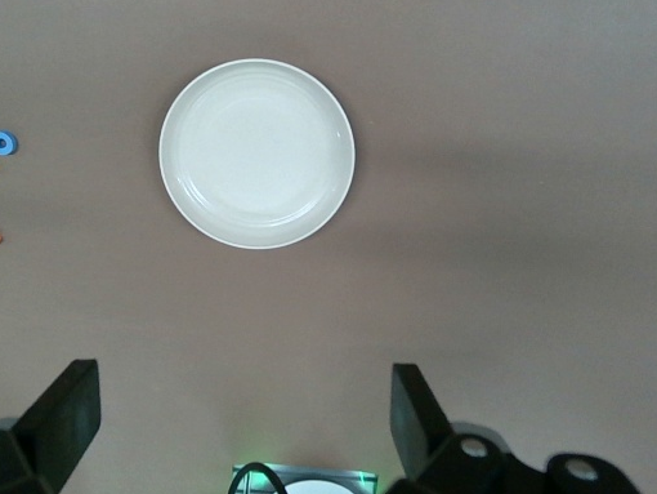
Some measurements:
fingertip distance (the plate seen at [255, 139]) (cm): 37.6
